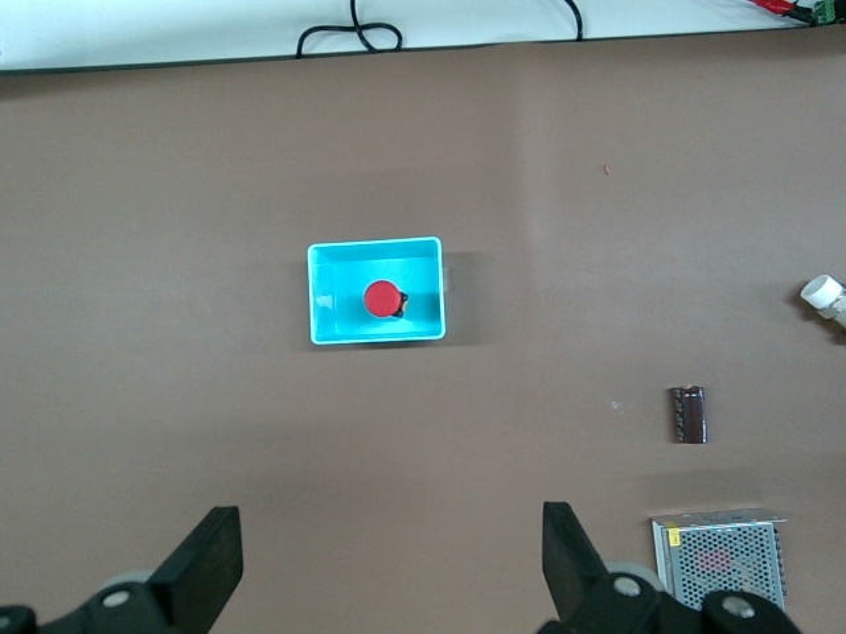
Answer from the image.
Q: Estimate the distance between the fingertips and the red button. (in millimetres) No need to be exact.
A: My estimate: 380 millimeters.
